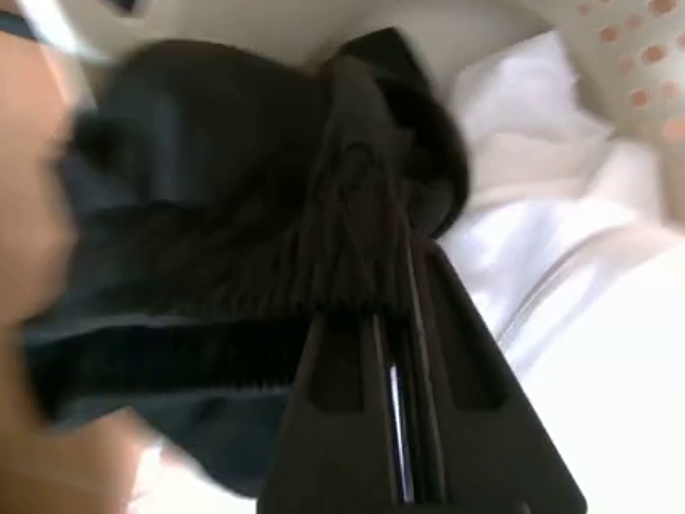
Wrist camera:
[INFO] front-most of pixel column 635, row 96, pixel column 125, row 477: pixel column 635, row 96
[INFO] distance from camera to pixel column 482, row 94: 19 inches
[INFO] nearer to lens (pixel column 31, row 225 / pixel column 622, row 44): pixel column 622, row 44
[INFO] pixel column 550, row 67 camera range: 19 inches
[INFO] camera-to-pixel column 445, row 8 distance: 20 inches
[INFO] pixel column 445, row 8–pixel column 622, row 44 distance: 6 inches
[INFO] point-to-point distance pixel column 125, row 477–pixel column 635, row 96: 25 inches
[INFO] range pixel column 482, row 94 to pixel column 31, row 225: 19 inches
